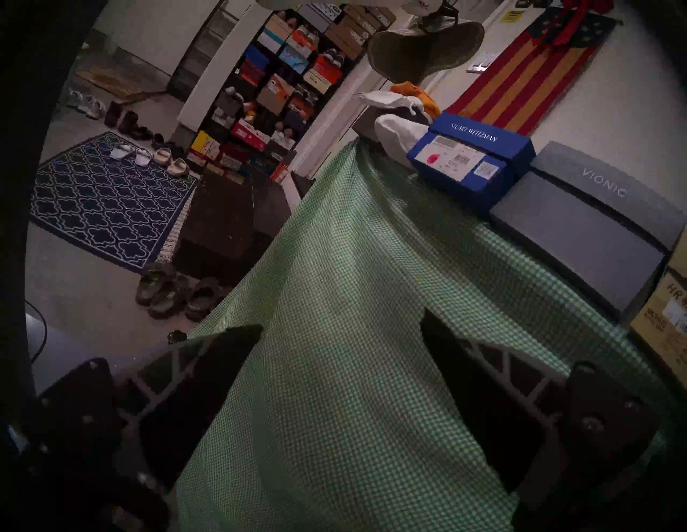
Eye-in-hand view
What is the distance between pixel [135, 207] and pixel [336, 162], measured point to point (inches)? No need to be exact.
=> 47 in
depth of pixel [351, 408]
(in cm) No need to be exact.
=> 32 cm
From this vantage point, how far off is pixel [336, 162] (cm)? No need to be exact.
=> 65 cm
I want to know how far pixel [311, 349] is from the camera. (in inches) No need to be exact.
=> 16 in
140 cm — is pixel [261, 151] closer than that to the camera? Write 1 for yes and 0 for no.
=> 0
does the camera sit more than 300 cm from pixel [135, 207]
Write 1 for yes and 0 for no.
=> 0
